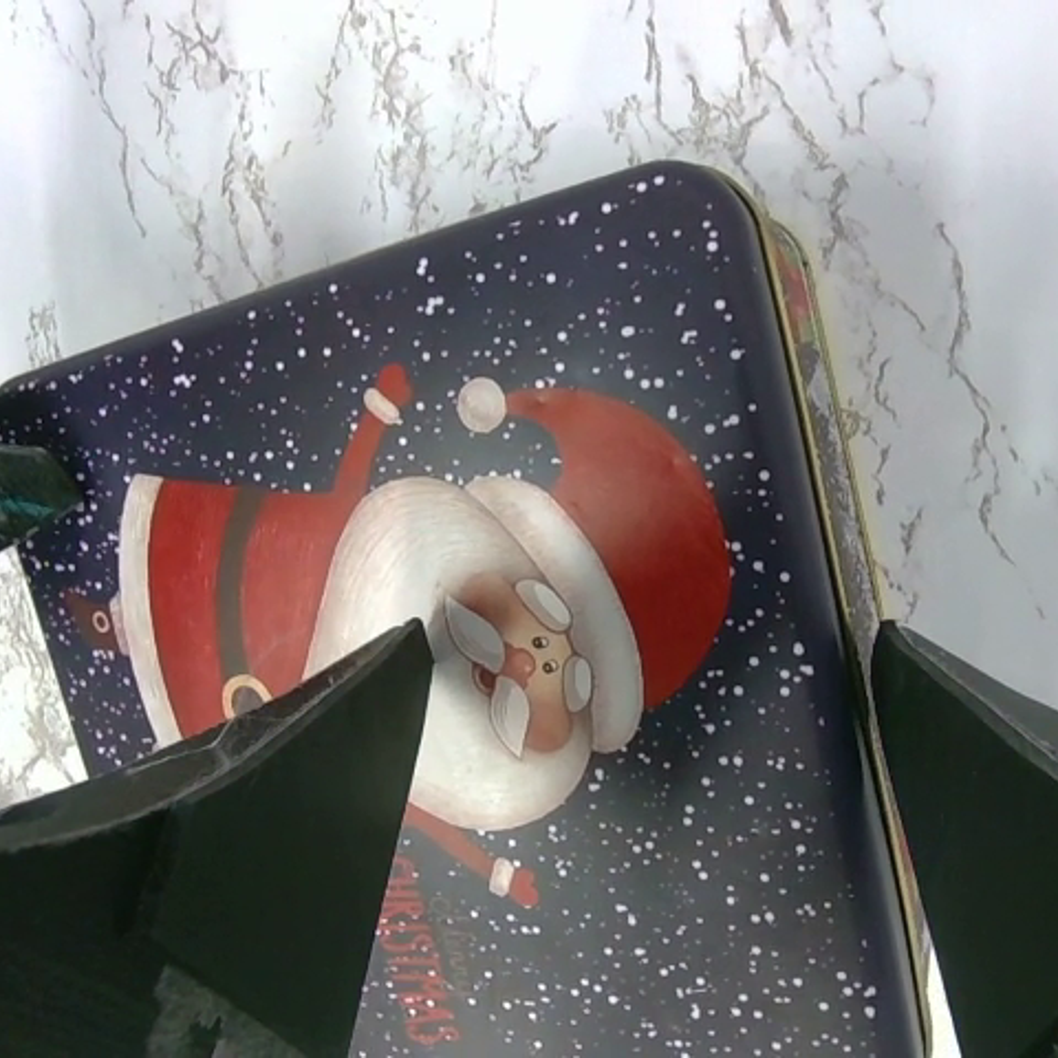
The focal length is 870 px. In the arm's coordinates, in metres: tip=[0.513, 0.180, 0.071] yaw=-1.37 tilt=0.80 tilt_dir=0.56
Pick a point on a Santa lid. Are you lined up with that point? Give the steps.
Santa lid: at (624, 534)
Spot straight below the gripper: (646, 651)
Offset right in the picture: about 0.000 m
Offset up in the picture: about 0.021 m
Picture right, in the arm's axes = (cos(yaw), sin(yaw)) = (cos(-1.37), sin(-1.37)) = (0.199, -0.980)
Picture up, in the arm's axes = (-sin(yaw), cos(yaw)) = (0.980, 0.199)
Move = offset right * picture right + offset up * picture up = 0.000 * (0.199, -0.980) + 0.021 * (0.980, 0.199) = (0.021, 0.004) m
Goal = tip + move = (0.513, 0.180) + (0.021, 0.004) = (0.534, 0.184) m
Distance to move = sqrt(0.021^2 + 0.004^2) = 0.021 m
Lined up (within 0.02 m)? 0.021 >= 0.02, so no
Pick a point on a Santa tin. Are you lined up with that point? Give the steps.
Santa tin: at (516, 428)
Spot straight below the gripper: (646, 651)
Offset right in the picture: about -0.019 m
Offset up in the picture: about 0.039 m
Picture right, in the arm's axes = (cos(yaw), sin(yaw)) = (cos(-1.37), sin(-1.37)) = (0.199, -0.980)
Picture up, in the arm's axes = (-sin(yaw), cos(yaw)) = (0.980, 0.199)
Move = offset right * picture right + offset up * picture up = -0.019 * (0.199, -0.980) + 0.039 * (0.980, 0.199) = (0.034, 0.026) m
Goal = tip + move = (0.513, 0.180) + (0.034, 0.026) = (0.547, 0.206) m
Distance to move = sqrt(0.034^2 + 0.026^2) = 0.043 m
Lined up (within 0.02 m)? 0.043 >= 0.02, so no
